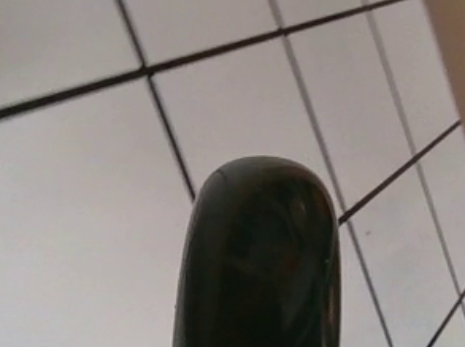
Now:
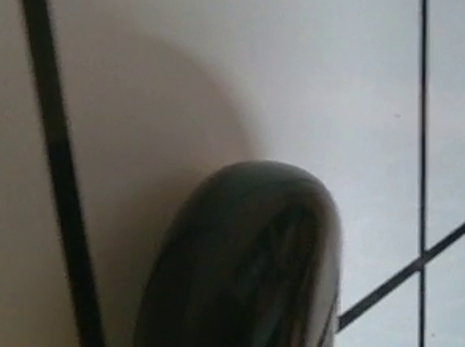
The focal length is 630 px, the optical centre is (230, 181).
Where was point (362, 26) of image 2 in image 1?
[132, 184]
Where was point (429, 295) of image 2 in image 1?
hidden
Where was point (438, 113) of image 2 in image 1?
hidden
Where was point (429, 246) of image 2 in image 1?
hidden
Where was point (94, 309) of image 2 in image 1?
out of view
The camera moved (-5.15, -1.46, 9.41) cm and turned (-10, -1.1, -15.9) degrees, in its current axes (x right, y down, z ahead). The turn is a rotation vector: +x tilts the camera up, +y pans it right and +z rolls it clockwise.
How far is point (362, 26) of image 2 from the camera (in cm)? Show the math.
In image 1: (132, 184)
Lens distortion: small
Corrected for the turn = (132, 184) rotated by (10, 1.1, 15.9) degrees = (161, 49)
Parallax in x = 161 − 362 = -201 px
Pixels from centre = 161 − 230 = -69 px
Depth = (focal length × move right − pixels from centre × move ahead) ÷ parallax = (630 × (-5.15) − (-69) × 9.41) ÷ (-201) = (-3244.5 − (-649.29)) ÷ (-201) = -2595.21 ÷ (-201) = 12.9 cm
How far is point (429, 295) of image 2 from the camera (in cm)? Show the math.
In image 1: hidden, so can't triangulate
Depth ≈ 17.3 cm
